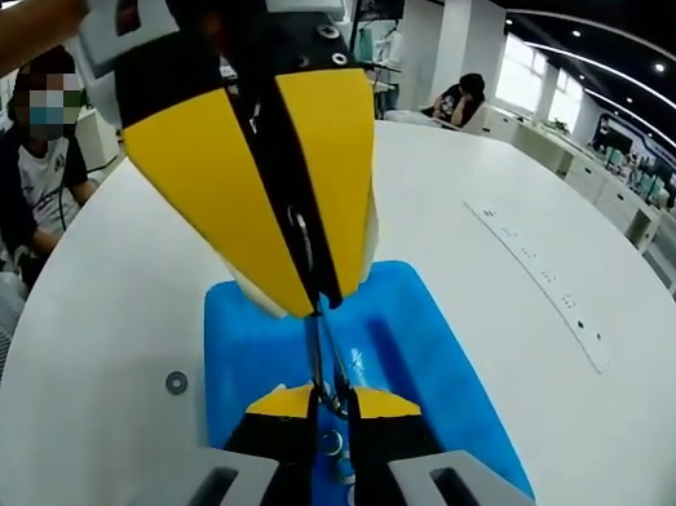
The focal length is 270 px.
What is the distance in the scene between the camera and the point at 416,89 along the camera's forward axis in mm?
3671

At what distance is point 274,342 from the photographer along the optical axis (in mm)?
167

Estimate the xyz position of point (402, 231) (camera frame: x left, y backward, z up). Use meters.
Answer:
(-0.069, -0.286, 0.023)

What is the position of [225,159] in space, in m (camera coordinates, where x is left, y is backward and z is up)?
(0.019, -0.042, 0.016)

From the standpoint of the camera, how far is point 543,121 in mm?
3613

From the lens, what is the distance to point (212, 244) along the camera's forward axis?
0.04m

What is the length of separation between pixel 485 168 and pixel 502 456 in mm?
566

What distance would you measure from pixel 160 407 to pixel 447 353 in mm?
172

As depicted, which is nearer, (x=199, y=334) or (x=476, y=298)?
(x=199, y=334)

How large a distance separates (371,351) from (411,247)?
129 mm

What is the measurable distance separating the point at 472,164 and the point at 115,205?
0.65 m

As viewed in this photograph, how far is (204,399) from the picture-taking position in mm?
134

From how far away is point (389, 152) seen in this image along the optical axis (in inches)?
18.91

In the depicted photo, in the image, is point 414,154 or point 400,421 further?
point 414,154

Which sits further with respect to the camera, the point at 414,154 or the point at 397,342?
the point at 414,154

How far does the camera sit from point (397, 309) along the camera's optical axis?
0.17 metres

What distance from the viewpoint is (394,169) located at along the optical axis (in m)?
0.42

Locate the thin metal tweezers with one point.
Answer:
(325, 363)
